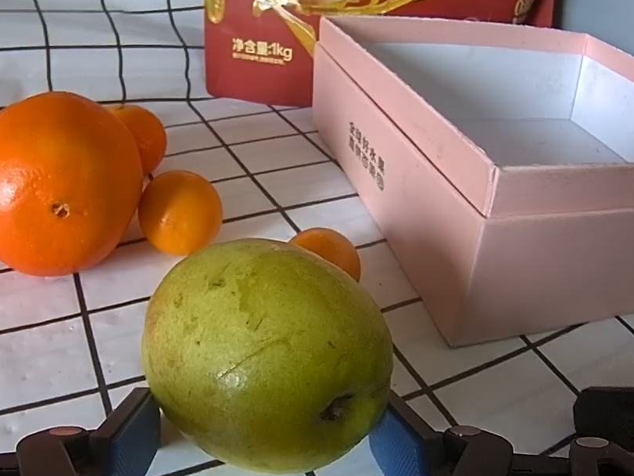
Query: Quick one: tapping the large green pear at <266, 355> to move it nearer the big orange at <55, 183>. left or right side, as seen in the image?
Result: right
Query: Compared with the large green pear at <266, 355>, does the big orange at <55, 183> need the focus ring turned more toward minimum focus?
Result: no
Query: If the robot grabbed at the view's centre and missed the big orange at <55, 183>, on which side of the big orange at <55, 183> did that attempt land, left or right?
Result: right
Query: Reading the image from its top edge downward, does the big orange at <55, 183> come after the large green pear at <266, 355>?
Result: no
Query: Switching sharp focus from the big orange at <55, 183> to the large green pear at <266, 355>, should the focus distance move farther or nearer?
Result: nearer
